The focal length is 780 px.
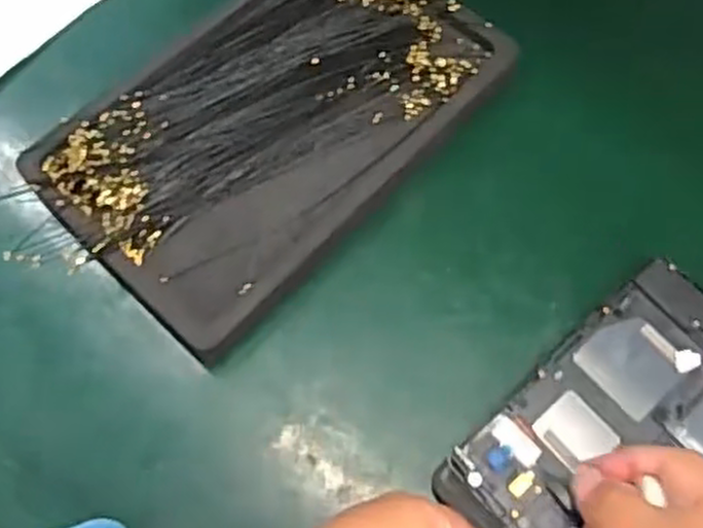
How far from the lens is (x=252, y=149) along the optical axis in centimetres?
42.7

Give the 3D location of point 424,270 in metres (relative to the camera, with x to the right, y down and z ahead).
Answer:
(0.039, 0.002, 0.411)

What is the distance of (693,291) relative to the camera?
382 millimetres

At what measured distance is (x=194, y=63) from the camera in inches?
17.63

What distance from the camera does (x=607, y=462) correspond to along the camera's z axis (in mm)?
334

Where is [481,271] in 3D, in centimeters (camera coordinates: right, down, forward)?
(6.9, 0.3, 41.2)

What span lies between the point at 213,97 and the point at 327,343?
0.503 feet

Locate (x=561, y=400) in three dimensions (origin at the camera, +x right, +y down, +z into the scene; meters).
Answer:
(0.098, 0.062, 0.367)

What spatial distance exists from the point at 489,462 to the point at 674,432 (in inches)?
3.36

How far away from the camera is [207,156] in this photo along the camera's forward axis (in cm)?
42.4

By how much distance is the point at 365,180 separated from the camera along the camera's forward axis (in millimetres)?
422

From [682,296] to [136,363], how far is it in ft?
0.884

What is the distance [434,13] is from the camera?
0.453 metres

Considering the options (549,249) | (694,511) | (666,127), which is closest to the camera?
(694,511)

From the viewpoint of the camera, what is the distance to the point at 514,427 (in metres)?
0.362

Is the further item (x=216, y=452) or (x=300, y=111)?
(x=300, y=111)

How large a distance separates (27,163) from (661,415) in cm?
34.5

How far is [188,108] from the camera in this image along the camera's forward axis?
434 mm

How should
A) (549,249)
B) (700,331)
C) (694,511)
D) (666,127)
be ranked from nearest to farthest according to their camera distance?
(694,511) < (700,331) < (549,249) < (666,127)

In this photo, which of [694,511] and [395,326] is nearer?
[694,511]

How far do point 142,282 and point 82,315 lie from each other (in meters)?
0.033

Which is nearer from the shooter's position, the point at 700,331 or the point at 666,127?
the point at 700,331

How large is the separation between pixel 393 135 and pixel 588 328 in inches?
5.81
